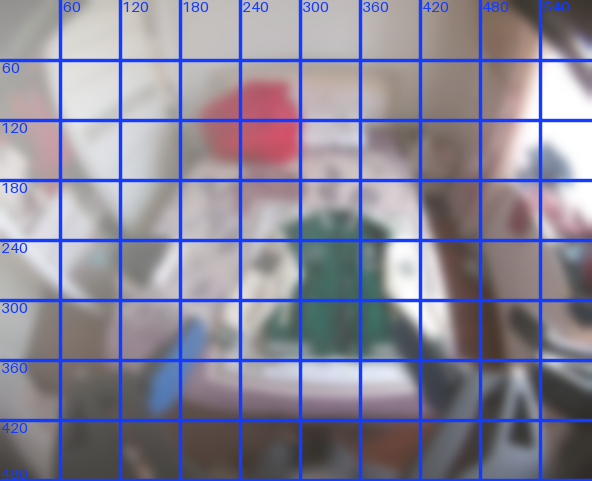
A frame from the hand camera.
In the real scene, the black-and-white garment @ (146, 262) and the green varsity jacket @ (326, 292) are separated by 76.1 centimeters, point to point.
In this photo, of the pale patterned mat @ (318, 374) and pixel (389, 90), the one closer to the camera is the pale patterned mat @ (318, 374).
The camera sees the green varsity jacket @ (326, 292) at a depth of 89.5 centimeters.
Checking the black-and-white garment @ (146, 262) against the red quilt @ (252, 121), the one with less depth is the black-and-white garment.
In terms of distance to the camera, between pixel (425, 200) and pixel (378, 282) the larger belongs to pixel (425, 200).
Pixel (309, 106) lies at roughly 165.9 centimeters from the camera.
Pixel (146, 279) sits 75.8 centimeters from the camera.
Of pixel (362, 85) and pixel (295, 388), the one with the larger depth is pixel (362, 85).
